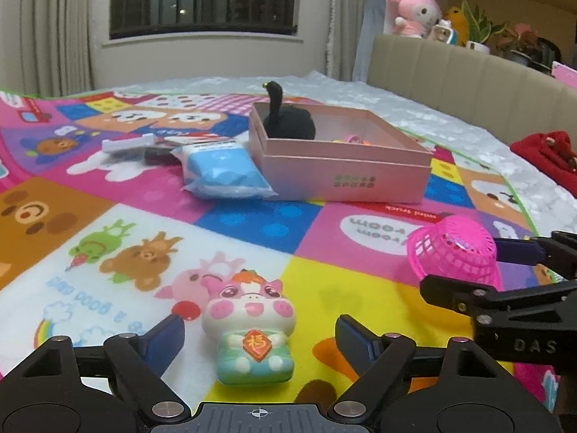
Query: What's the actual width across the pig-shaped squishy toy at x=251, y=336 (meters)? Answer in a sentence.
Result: From the image, the width of the pig-shaped squishy toy at x=251, y=336 is estimated at 0.046 m.
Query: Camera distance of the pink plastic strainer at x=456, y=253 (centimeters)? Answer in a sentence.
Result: The pink plastic strainer at x=456, y=253 appears at a camera distance of 16.7 cm.
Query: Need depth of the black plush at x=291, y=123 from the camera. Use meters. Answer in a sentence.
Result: In this image, the depth of the black plush at x=291, y=123 is roughly 0.377 m.
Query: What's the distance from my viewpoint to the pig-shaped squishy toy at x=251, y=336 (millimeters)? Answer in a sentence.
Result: The pig-shaped squishy toy at x=251, y=336 lies at roughly 141 mm from the camera.
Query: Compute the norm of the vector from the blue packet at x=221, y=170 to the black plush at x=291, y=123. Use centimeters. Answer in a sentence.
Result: The black plush at x=291, y=123 lies at a distance from the blue packet at x=221, y=170 of about 15.0 cm.
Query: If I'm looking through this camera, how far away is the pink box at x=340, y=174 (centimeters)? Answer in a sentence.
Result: The camera sees the pink box at x=340, y=174 at a depth of 30.7 cm.
